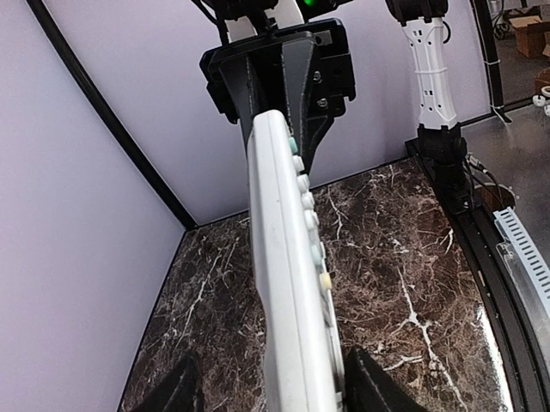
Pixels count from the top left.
1. Let me know the depth of the point at (x=398, y=275). Measure in inches.
18.0
2. Please tell me the depth of the point at (x=416, y=16) as seen from the camera. Measure in inches.
14.2
3. What is the distance between the camera and the point at (x=54, y=21), in inches?
23.2
4. Give the depth of the point at (x=67, y=20) relative to the camera. Measure in inches.
23.2
